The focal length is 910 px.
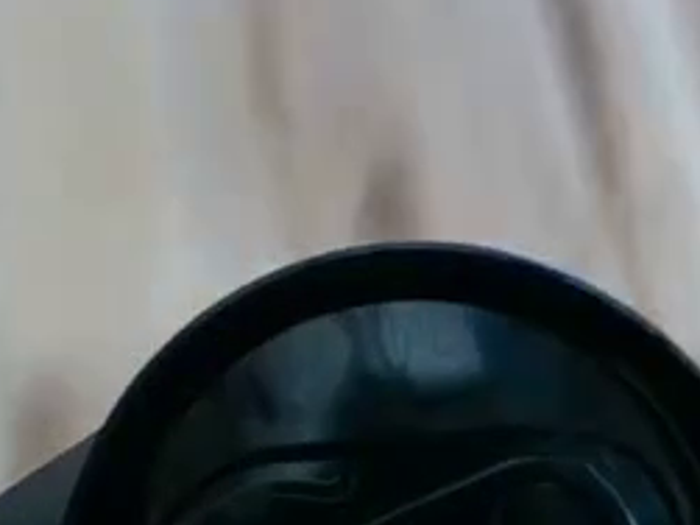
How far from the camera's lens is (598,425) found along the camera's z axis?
0.093 metres

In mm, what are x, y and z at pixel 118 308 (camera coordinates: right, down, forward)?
(-65, 13, 250)

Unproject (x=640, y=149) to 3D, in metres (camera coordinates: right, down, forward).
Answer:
(0.090, -0.035, 0.289)

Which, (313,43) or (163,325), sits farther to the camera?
(313,43)

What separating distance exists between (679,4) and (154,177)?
0.183 meters

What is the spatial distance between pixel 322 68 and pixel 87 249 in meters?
0.092

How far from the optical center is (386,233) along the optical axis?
26.8 cm

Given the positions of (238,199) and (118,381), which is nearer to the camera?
(118,381)

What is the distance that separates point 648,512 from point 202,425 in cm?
4.5

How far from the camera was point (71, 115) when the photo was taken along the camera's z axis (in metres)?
0.269

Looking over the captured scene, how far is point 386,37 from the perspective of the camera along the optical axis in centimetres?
29.2

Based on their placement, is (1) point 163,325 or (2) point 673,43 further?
(2) point 673,43

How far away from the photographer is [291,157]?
27.3cm

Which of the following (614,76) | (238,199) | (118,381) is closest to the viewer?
(118,381)

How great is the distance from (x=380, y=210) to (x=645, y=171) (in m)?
0.085

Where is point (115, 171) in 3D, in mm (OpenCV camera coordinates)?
(-69, -26, 264)

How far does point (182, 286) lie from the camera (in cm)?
25.5

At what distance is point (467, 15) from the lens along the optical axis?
0.299 m

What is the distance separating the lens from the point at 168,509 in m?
0.087

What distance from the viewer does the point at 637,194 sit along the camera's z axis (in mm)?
284

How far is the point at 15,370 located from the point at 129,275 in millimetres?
41

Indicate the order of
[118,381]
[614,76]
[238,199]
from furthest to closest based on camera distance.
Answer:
[614,76], [238,199], [118,381]
